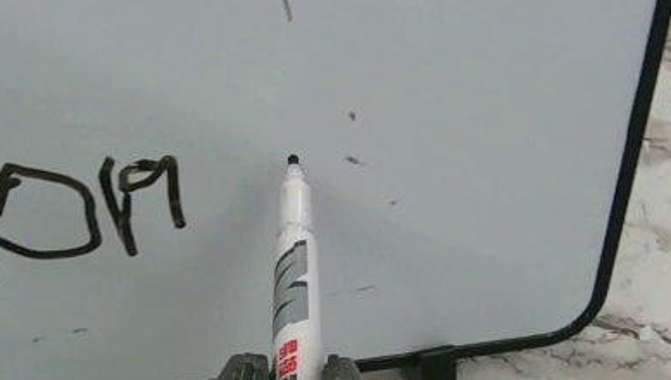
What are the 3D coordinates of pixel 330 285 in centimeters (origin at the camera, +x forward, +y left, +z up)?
(24.1, 0.2, -3.1)

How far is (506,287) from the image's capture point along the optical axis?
253 mm

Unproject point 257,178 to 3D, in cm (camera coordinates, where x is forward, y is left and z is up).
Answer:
(21.9, 2.3, 0.3)

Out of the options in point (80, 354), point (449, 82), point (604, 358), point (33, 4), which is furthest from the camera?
point (604, 358)

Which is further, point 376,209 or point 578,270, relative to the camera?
point 578,270

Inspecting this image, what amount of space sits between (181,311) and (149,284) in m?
0.015

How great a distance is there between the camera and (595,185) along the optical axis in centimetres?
23.9

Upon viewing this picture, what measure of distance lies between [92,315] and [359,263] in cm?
8.6

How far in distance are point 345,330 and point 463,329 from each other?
0.137ft

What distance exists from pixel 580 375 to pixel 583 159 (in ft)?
0.344

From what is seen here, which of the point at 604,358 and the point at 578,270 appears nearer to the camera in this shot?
the point at 578,270

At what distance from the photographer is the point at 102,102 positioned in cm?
20.1

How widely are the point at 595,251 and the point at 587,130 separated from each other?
0.046 meters

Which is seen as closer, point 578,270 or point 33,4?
point 33,4

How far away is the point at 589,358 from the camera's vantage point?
29.8 centimetres

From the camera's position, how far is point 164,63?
199mm

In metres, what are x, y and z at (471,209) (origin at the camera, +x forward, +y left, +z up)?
(0.236, -0.043, -0.007)

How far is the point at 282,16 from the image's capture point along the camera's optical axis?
7.83 inches

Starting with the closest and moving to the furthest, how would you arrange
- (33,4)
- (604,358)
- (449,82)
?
(33,4)
(449,82)
(604,358)

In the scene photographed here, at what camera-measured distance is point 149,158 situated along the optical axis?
21.1 centimetres

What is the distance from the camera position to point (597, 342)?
11.83 inches

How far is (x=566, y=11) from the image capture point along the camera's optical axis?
0.689 feet
